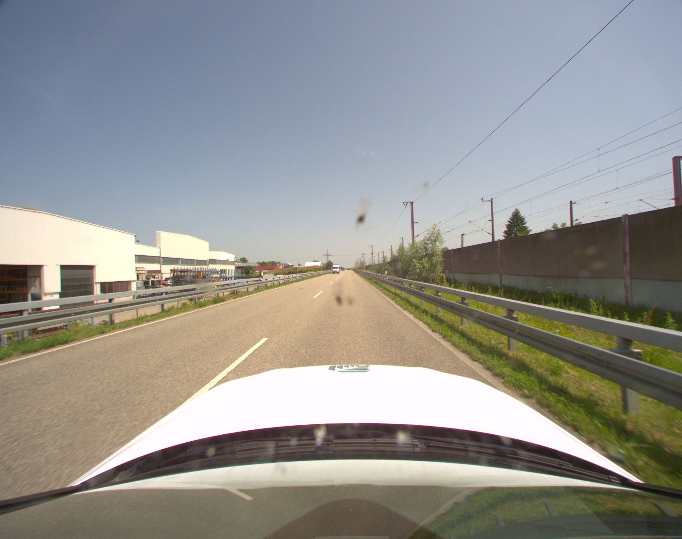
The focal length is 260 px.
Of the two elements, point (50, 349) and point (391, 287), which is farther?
point (391, 287)

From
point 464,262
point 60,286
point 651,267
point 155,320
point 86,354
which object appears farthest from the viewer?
point 60,286

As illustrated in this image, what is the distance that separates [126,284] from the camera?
32.2 metres

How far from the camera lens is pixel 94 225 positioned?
27.4 meters

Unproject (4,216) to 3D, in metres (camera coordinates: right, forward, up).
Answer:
(-26.54, 19.86, 3.92)

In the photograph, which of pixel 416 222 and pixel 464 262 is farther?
pixel 416 222

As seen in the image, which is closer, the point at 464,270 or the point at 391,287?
the point at 391,287

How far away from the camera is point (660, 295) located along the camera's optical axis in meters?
8.10

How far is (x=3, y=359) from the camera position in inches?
173

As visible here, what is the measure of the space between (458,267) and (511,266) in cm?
738

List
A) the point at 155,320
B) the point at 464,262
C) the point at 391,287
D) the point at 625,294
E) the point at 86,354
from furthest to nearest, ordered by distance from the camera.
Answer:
1. the point at 464,262
2. the point at 391,287
3. the point at 625,294
4. the point at 155,320
5. the point at 86,354

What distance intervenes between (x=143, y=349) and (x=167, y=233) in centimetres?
6003

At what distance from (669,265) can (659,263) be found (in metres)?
0.26

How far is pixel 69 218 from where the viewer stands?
975 inches

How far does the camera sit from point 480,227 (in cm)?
3895

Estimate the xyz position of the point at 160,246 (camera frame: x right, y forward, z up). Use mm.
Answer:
(-37334, 51282, 4251)

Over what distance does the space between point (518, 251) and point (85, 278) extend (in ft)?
152

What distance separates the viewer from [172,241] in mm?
55440

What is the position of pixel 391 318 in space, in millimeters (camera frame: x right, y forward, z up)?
(1380, 7688, -1491)

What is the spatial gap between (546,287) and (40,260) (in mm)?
37851

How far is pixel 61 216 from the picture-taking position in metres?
24.0

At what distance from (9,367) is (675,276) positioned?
619 inches

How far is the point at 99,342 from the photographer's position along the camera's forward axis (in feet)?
17.5
